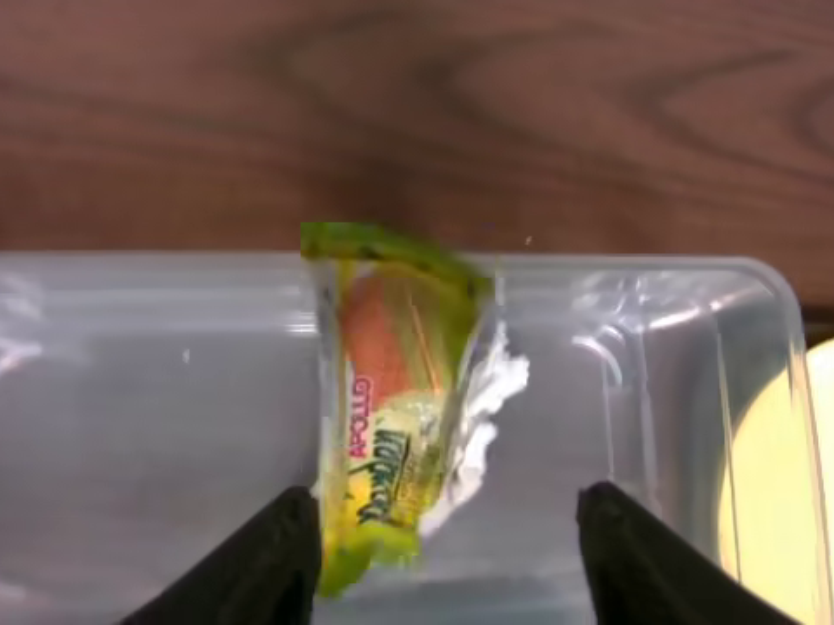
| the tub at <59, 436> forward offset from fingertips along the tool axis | 12.1 cm |
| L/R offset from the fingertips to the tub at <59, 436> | left: 16.4 cm |
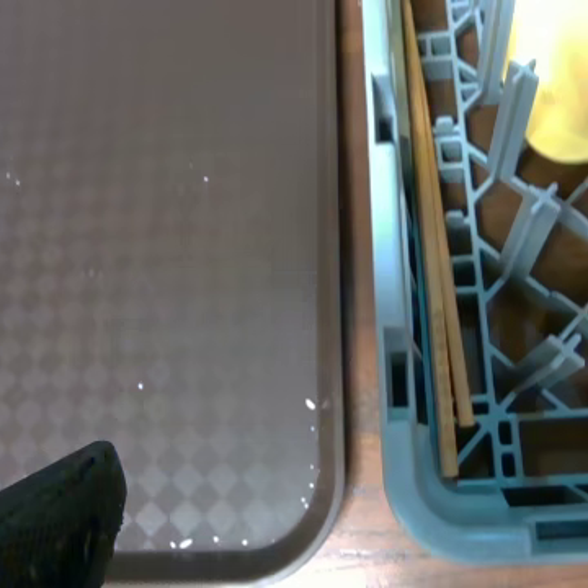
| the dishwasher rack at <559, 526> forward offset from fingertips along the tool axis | 4.0 cm |
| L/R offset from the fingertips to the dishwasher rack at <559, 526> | right: 5.4 cm |
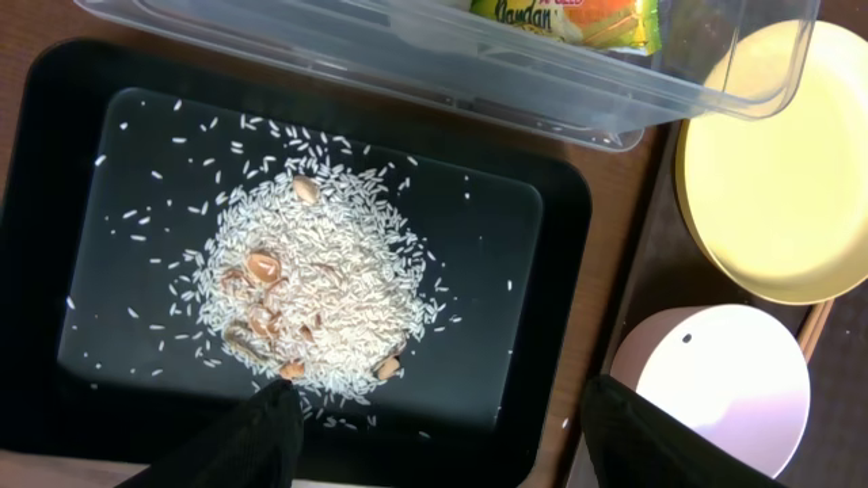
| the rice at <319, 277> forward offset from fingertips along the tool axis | 14.4 cm |
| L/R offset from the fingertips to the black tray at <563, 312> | right: 7.1 cm |
